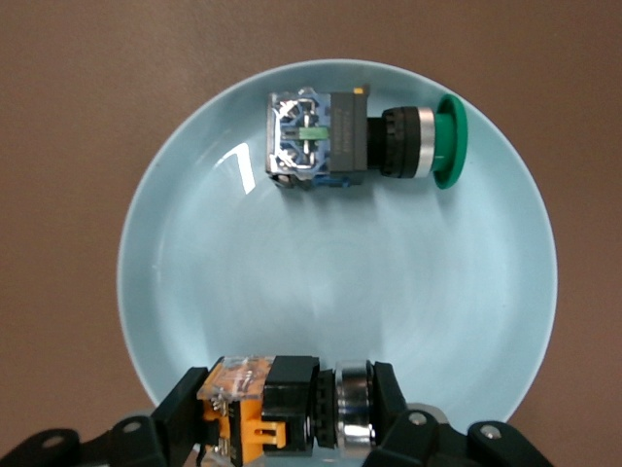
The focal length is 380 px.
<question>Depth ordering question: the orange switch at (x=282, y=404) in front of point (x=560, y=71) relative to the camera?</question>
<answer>yes</answer>
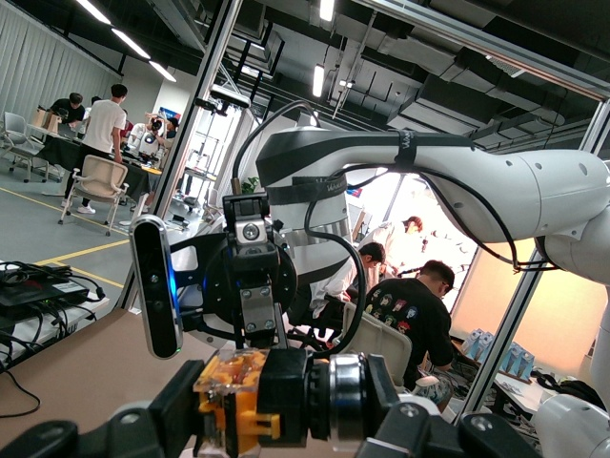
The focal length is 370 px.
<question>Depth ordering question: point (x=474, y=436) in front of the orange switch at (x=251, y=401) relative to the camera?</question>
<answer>yes</answer>
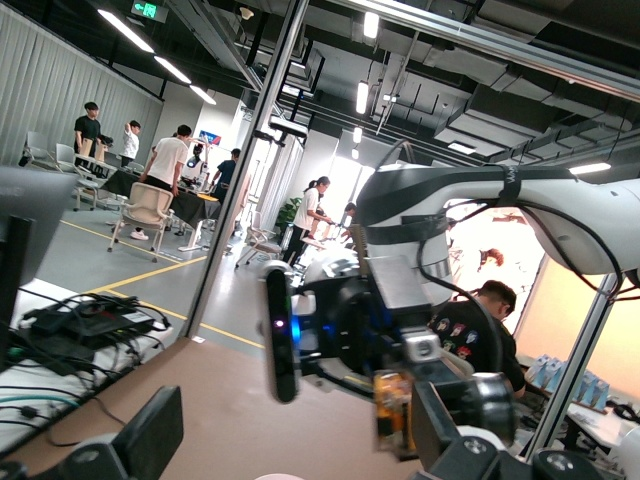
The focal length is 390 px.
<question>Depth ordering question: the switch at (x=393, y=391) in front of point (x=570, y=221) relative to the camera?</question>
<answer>yes</answer>
